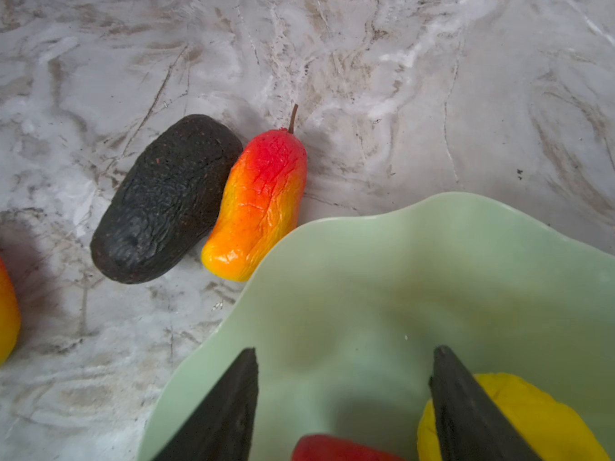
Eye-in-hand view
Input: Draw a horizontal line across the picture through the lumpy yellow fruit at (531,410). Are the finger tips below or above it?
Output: above
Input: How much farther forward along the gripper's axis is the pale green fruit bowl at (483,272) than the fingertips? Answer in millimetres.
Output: 47 millimetres
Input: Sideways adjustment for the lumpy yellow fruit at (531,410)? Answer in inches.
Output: 2.6 inches to the right
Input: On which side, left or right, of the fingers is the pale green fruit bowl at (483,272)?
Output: right
